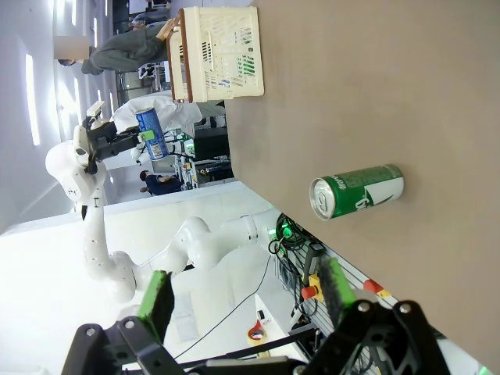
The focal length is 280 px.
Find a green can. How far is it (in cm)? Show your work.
Pixel: (358, 191)
Endpoints: (352, 171), (361, 209)
Apparent span = sqrt((361 - 352)^2 + (209 - 171)^2) = 39 px
True span ≈ 4.8 cm
Distance = focal length * true span / apparent span = 280 * 4.8 / 39 = 34.5 cm
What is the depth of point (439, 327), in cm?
31.0
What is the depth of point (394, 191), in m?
0.35
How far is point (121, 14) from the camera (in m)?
5.62
